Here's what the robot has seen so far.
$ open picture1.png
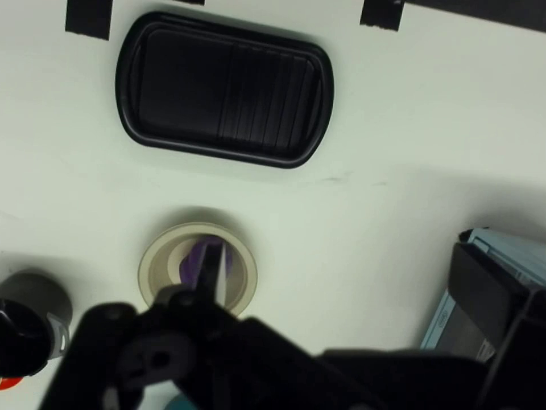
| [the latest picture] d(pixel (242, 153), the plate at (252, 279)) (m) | 0.17 |
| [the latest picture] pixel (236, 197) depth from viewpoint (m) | 0.56 |
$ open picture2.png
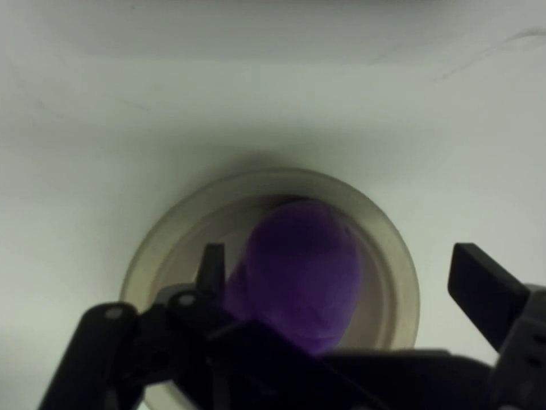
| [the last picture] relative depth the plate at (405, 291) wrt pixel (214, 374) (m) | 0.12 |
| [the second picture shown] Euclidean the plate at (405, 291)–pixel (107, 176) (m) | 0.17 |
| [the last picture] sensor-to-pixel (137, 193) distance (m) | 0.23 |
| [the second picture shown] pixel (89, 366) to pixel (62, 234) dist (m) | 0.16 |
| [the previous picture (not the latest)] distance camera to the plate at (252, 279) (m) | 0.56 |
